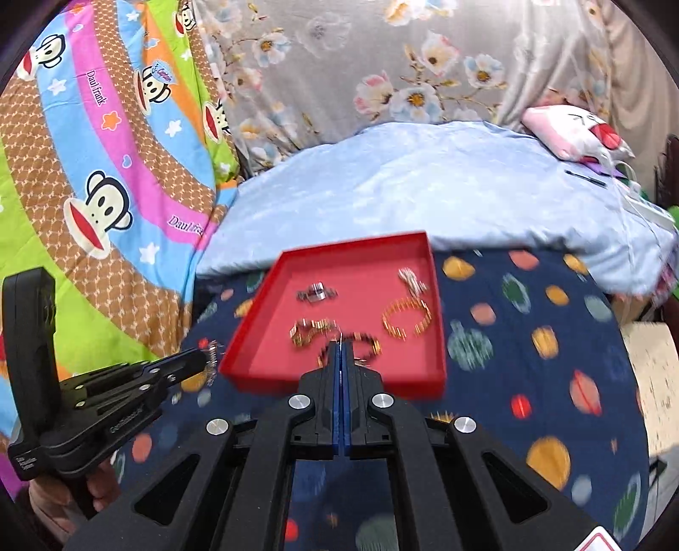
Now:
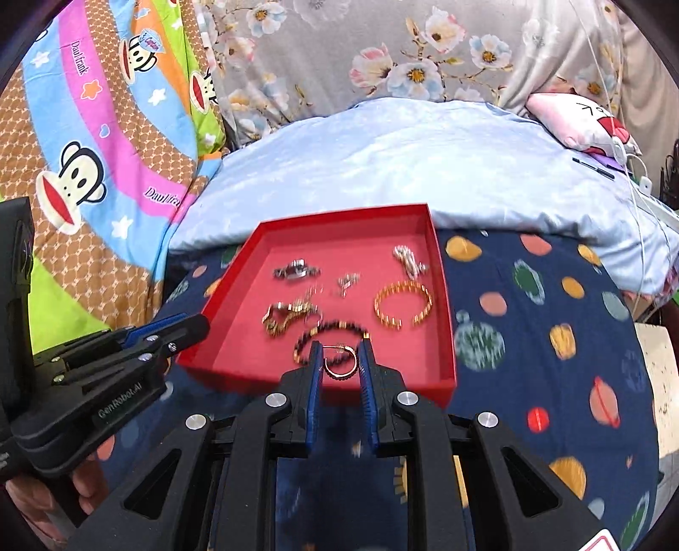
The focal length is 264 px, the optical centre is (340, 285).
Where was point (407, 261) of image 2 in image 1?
[410, 282]
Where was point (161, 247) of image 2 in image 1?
[189, 272]
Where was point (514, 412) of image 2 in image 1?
[500, 403]
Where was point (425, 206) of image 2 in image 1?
[424, 233]
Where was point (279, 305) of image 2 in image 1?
[303, 323]
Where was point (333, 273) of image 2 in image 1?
[348, 294]
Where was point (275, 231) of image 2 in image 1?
[295, 259]
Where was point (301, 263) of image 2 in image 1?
[320, 286]
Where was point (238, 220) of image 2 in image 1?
[260, 248]
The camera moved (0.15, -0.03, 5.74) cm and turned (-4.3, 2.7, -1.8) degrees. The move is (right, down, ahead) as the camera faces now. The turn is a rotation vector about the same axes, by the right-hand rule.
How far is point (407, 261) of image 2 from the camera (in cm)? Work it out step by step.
Same point in image 1: (410, 282)
Lens distortion: small
Corrected for the turn = (410, 282) rotated by (4.3, -2.7, 1.8) degrees = (397, 264)
Parallax in x = 397 - 407 = -10 px
Pixels from centre = 397 - 340 = 57 px
Depth = (focal length * move right - pixels from centre * move ahead) / parallax = (264 * 0.15 - 57 * 5.74) / (-10) = (39.6 - 327.18) / (-10) = -287.58 / (-10) = 28.8 cm
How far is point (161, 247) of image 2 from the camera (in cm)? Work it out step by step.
Same point in image 1: (189, 272)
Lens distortion: too large to triangulate
Estimated depth: about 44.3 cm
